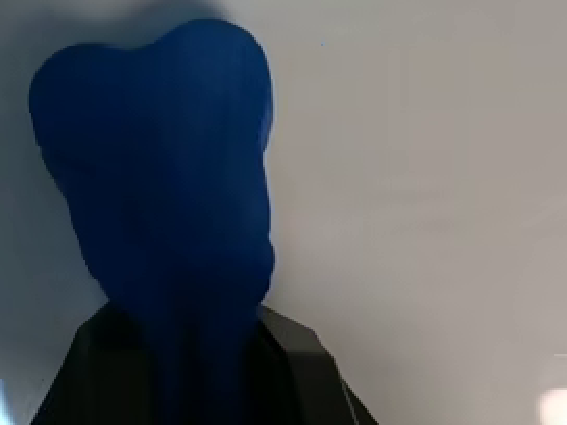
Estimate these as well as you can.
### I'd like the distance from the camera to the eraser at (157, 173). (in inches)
Approximately 4.9 inches.

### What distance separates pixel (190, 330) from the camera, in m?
Approximately 0.125 meters.

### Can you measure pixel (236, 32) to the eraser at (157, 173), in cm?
Approximately 2.9 centimeters.

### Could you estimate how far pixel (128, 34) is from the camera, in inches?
Approximately 5.5 inches.

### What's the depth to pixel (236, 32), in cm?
Approximately 13.8 centimeters.

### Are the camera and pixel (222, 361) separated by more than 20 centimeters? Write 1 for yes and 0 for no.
0

